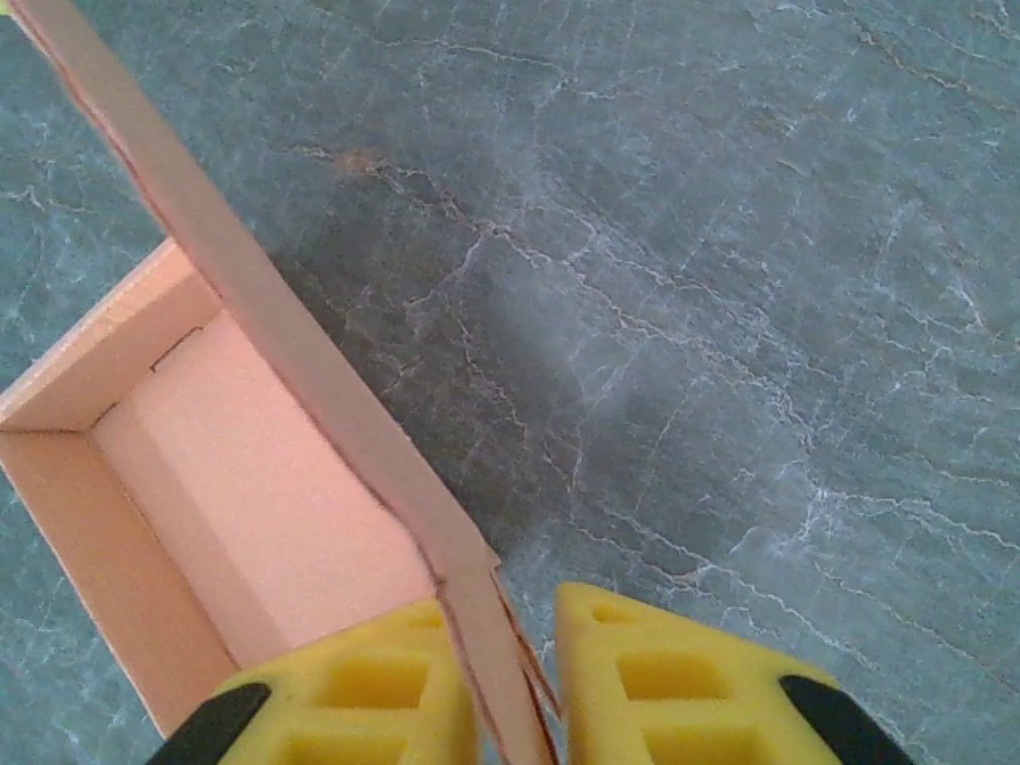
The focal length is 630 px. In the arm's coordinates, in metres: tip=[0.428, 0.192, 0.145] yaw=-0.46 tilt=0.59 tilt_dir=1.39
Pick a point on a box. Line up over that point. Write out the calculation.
Box: pixel (235, 506)
Going straight down, the gripper lands at: (584, 519)
Gap right in the image ~ -0.132 m
Gap up in the image ~ 0.003 m
Image right, in the arm's axes = (cos(yaw), sin(yaw)) = (cos(-0.46), sin(-0.46)) = (0.896, -0.444)
Image up, in the arm's axes = (-sin(yaw), cos(yaw)) = (0.444, 0.896)
Move = gap right * image right + gap up * image up = -0.132 * (0.896, -0.444) + 0.003 * (0.444, 0.896) = (-0.117, 0.061) m
New position = tip + move = (0.428, 0.192) + (-0.117, 0.061) = (0.311, 0.253) m
Length of the move = sqrt((-0.117)**2 + 0.061**2) = 0.132 m
Lined up before the move (within 0.02 m)? 0.132 >= 0.02, so no
